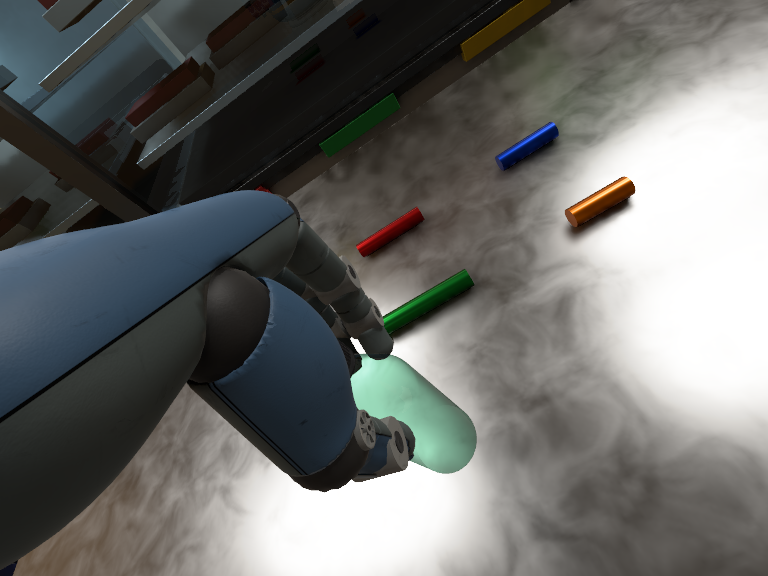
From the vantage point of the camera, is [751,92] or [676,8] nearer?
[751,92]

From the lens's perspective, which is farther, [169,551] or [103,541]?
[103,541]

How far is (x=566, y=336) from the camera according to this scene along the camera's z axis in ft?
1.364

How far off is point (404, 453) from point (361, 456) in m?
0.063

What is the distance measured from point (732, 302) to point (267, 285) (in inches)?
17.97

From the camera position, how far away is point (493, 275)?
0.508 m

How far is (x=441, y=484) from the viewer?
1.292ft

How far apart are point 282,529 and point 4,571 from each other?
2734 mm

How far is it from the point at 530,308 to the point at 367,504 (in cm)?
31.1

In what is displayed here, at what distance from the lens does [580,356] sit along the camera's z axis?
1.303 feet

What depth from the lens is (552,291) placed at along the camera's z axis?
45.4cm

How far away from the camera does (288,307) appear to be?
12.0 cm

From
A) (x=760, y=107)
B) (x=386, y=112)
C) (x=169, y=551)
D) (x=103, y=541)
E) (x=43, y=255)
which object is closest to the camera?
(x=43, y=255)

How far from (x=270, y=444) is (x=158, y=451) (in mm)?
678

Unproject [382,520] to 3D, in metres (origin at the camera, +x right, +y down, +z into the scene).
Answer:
(-0.002, 0.263, 0.402)

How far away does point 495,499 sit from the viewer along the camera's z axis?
0.362 m

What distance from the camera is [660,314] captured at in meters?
0.382

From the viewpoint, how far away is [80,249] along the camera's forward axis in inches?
3.21

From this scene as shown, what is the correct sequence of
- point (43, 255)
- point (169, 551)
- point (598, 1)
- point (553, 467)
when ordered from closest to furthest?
point (43, 255) < point (553, 467) < point (169, 551) < point (598, 1)

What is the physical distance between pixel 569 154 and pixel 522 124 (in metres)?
0.134

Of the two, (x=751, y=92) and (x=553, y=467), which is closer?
(x=553, y=467)

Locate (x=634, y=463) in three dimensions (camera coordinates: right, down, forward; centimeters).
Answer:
(23.0, 16.1, 32.7)

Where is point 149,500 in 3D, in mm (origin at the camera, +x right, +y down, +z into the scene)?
(-388, 352, 588)
